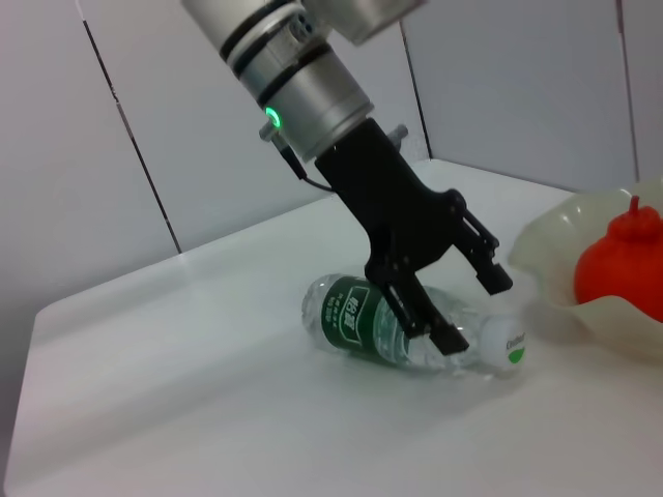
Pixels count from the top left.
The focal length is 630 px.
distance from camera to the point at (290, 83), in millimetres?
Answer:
Somewhere near 356 millimetres.
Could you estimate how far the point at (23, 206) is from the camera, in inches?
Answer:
I'd estimate 31.0 inches.
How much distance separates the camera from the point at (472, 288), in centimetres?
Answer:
54.4 centimetres, roughly.
